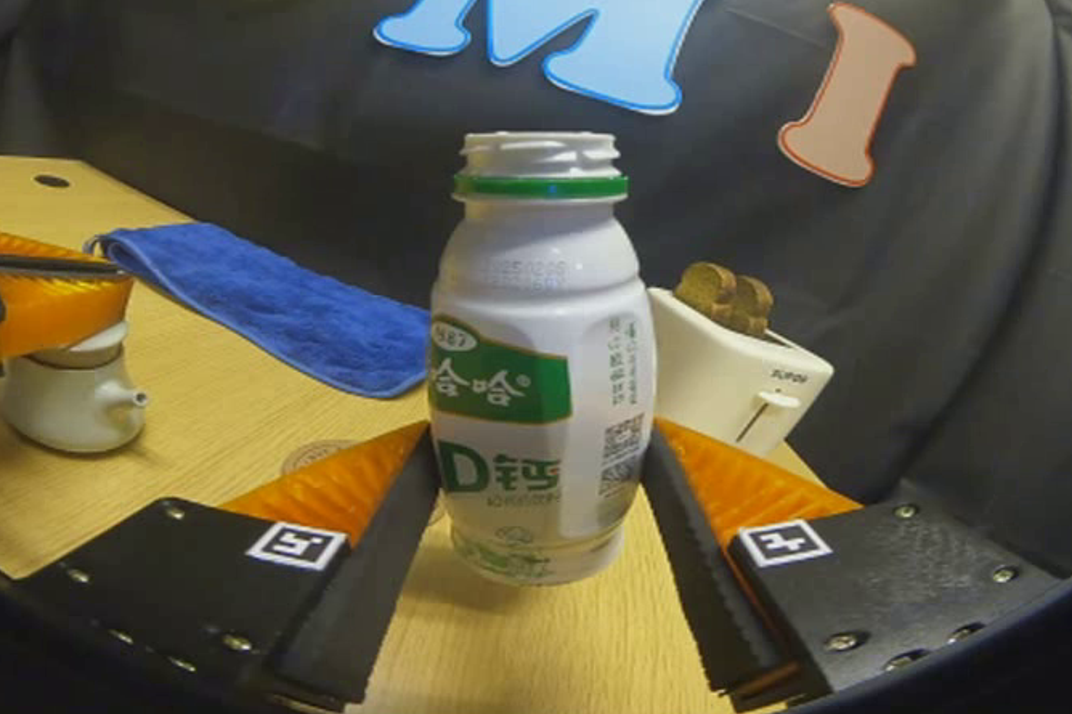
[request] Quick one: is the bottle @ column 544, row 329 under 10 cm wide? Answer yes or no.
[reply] Yes
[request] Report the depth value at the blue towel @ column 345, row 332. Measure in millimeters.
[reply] The camera is 420 mm from the blue towel @ column 345, row 332.
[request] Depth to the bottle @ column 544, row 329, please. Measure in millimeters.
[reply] Maybe 105 mm.
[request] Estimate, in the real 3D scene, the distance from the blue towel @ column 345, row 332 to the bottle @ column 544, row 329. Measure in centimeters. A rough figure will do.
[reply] Looks like 34 cm.
